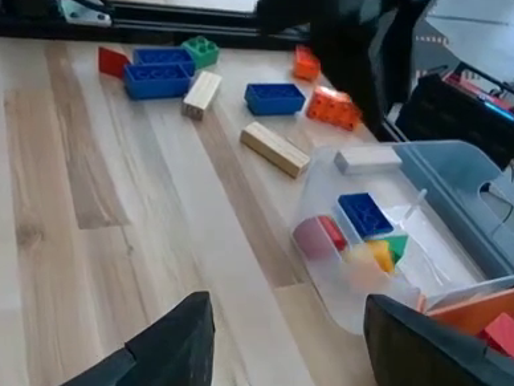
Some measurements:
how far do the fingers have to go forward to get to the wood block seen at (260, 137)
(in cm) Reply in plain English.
The along-axis distance from the fingertips to the wood block seen at (260, 137) works out to 35.7 cm.
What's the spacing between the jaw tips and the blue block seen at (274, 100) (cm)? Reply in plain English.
The separation between the fingertips and the blue block seen at (274, 100) measures 41.6 cm.
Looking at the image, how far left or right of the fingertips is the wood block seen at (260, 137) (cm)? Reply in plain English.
I need to move sideways to line up with the wood block seen at (260, 137), and the move is 0.2 cm to the left.
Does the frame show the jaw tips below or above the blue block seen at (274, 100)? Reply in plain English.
The jaw tips appear below the blue block seen at (274, 100) in the frame.
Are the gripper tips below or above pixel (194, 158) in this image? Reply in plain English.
In the image, the gripper tips are below pixel (194, 158).
